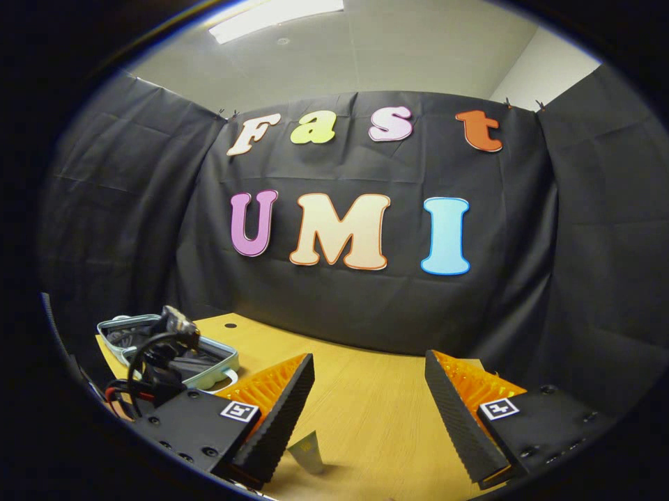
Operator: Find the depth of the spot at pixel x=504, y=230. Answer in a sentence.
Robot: Looking through the camera, the spot at pixel x=504, y=230 is about 59.1cm away.
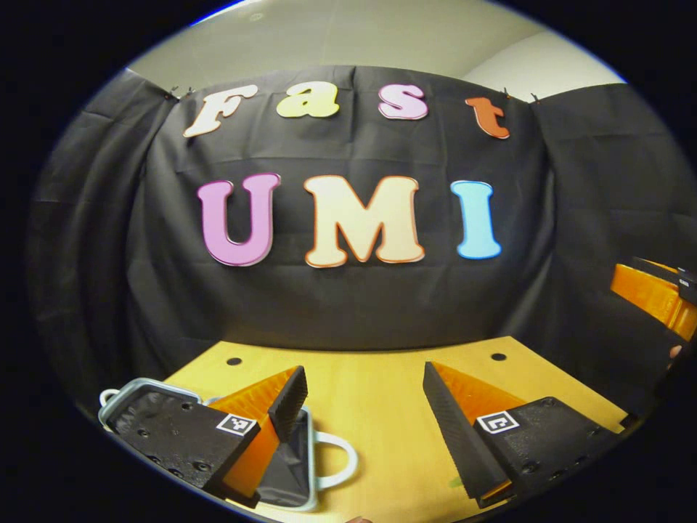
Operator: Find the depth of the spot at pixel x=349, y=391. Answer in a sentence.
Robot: Looking through the camera, the spot at pixel x=349, y=391 is about 48.1cm away.
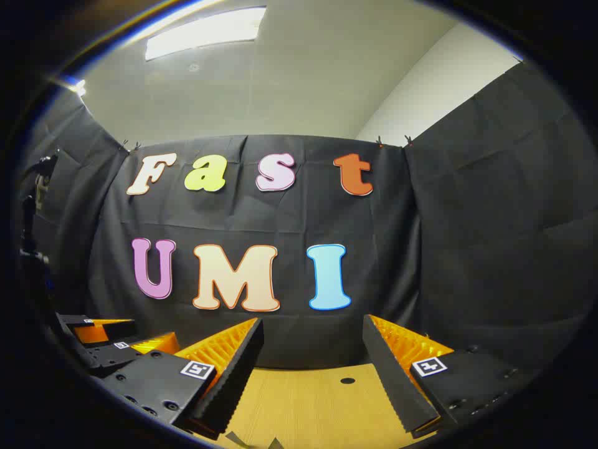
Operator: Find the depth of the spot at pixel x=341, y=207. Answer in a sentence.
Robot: Looking through the camera, the spot at pixel x=341, y=207 is about 85.3cm away.
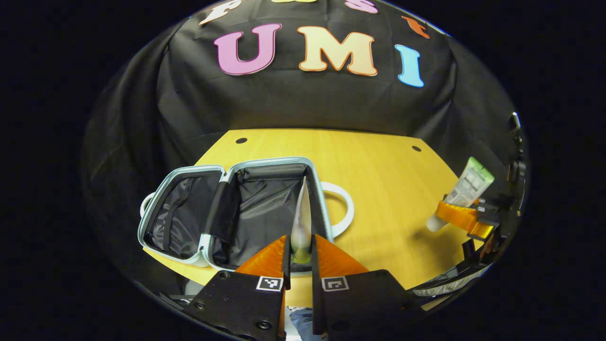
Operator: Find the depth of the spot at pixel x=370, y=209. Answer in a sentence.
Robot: Looking through the camera, the spot at pixel x=370, y=209 is about 35.1cm away.
